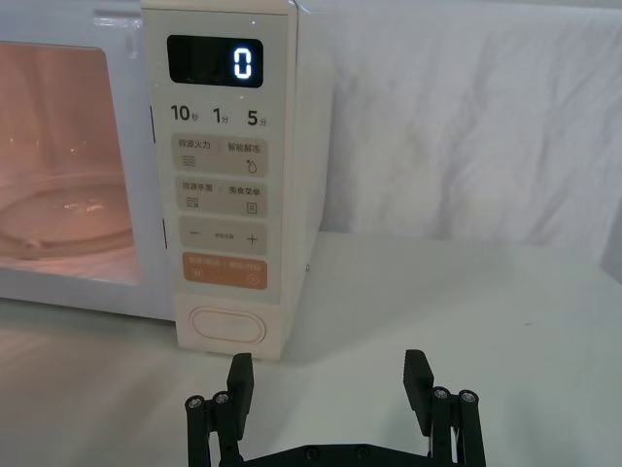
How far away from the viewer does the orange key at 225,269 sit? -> It's 259 millimetres away.
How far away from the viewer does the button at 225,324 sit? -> It's 279 millimetres away.
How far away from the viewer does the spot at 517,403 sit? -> It's 284 millimetres away.
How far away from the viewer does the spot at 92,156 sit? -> It's 564 millimetres away.
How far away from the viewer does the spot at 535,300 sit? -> It's 412 millimetres away.
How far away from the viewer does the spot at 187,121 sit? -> It's 220 millimetres away.
